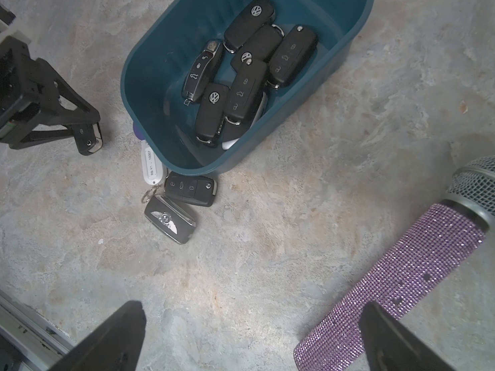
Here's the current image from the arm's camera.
From the image, the width of the black flip key at (293, 52) is estimated at 4 centimetres.
The distance between the camera and the black flip key at (293, 52) comes out to 25 centimetres.
Going straight from the purple glitter microphone at (494, 189) to the black flip key at (293, 52) covers 21 centimetres.
